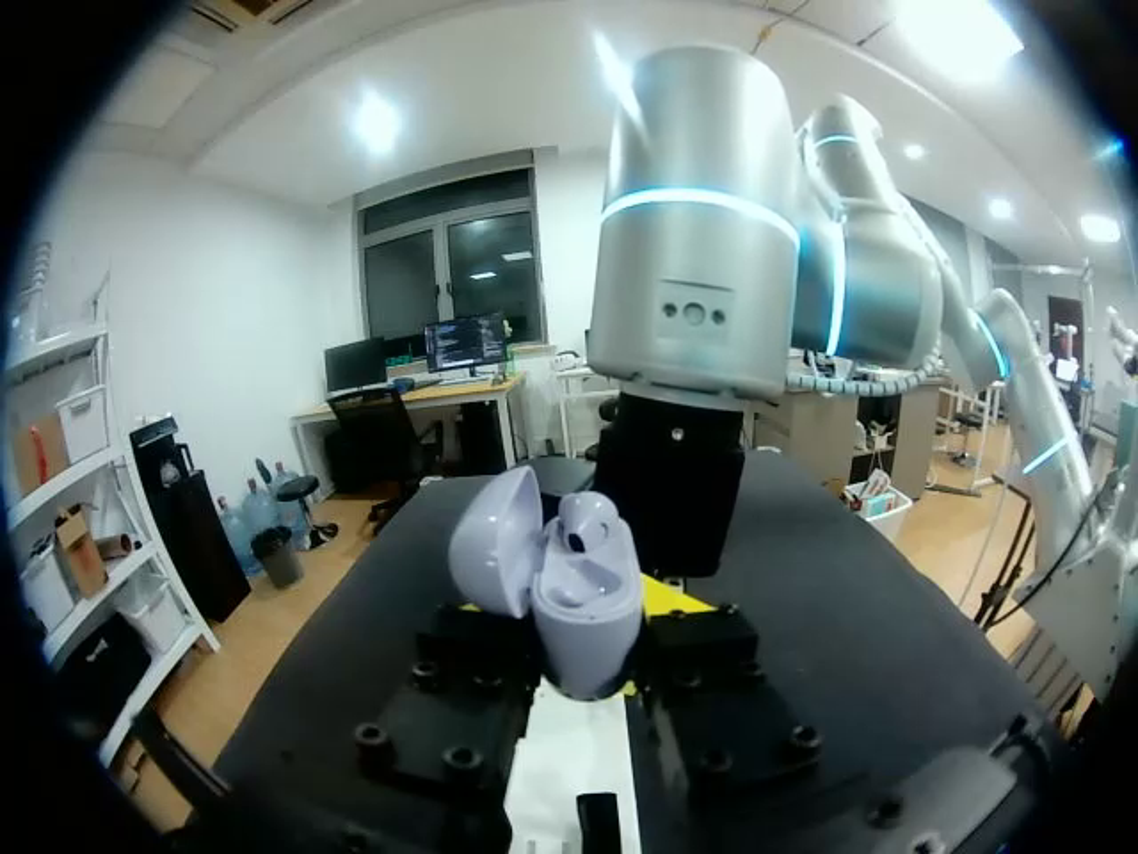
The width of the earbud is 1.5 cm.
